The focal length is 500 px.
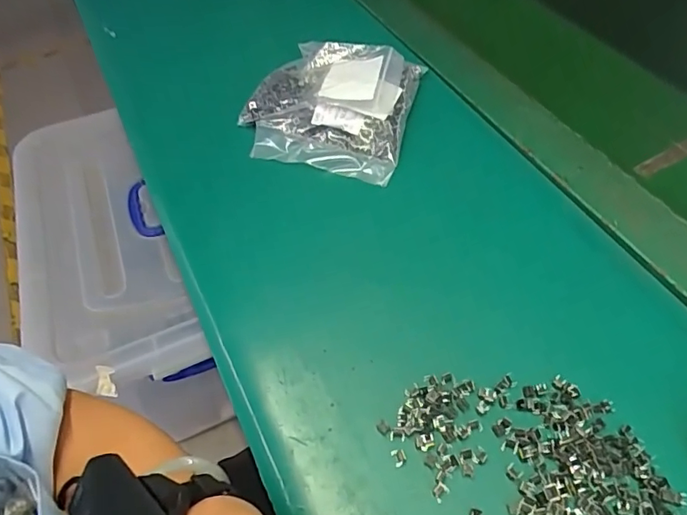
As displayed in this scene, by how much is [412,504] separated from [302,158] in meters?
0.29

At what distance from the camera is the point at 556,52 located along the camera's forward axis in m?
1.06

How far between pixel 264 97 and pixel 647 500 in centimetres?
42.0

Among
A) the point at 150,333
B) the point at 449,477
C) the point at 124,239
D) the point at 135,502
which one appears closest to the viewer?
the point at 135,502

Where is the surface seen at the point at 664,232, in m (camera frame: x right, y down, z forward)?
(0.249, -0.020, 0.372)

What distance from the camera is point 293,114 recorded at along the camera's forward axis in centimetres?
45.2

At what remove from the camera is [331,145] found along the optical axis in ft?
1.46

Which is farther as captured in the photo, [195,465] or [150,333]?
[150,333]

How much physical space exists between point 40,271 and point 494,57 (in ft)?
3.15

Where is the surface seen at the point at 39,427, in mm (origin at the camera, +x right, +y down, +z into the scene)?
(-161, 91, 277)

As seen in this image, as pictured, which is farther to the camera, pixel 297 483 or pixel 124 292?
pixel 124 292

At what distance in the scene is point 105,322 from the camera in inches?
30.79

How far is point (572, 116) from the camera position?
1.20m

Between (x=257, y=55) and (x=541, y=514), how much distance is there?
0.98 m

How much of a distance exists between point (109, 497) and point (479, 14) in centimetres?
92.5

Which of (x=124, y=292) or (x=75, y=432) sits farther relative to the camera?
(x=124, y=292)

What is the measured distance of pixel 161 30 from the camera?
0.92 m

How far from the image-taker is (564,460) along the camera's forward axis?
0.912 feet

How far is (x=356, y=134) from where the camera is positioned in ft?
1.46

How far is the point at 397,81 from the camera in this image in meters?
0.47

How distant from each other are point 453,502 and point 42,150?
1.12 m

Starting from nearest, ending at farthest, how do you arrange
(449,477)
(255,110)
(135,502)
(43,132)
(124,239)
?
(135,502)
(449,477)
(255,110)
(124,239)
(43,132)

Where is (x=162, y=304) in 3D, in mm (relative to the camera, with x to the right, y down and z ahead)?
(-277, 72, 791)
